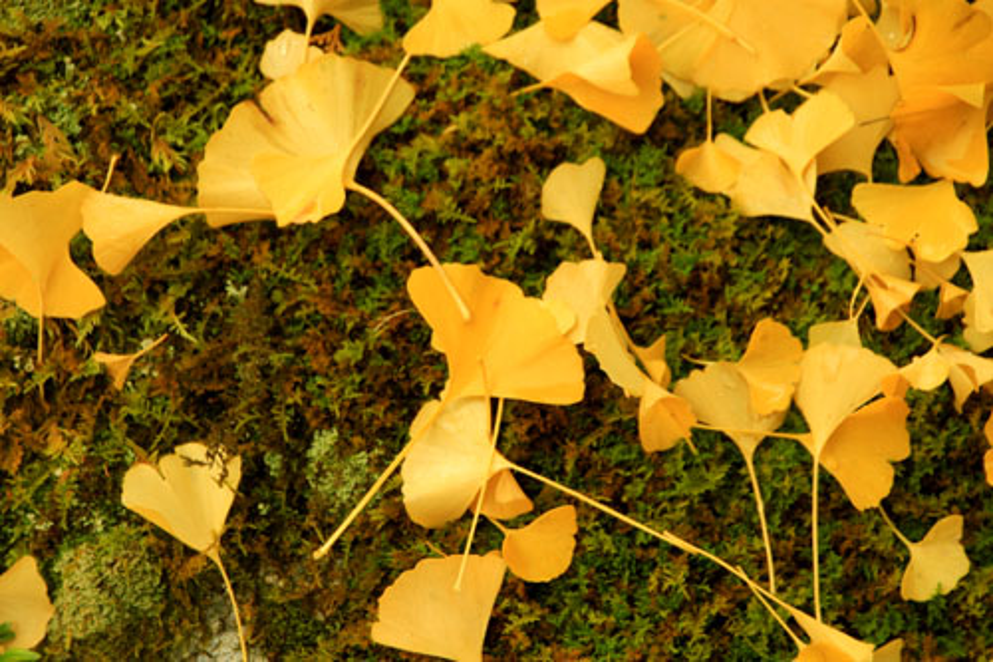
the leaf stem at (x=815, y=537) distance from lens (cm): 46.4
the surface at (x=513, y=464) camera depth (cm): 46.5
camera depth of the surface at (x=640, y=307) (cm): 47.7
the surface at (x=48, y=428) camera depth (cm): 47.1
estimated depth of the surface at (x=322, y=565) (cm): 47.2
the leaf stem at (x=815, y=537) to the surface at (x=640, y=307) dist (cm): 8.0
range the surface at (x=48, y=428) to the surface at (x=322, y=565) (cm): 8.6
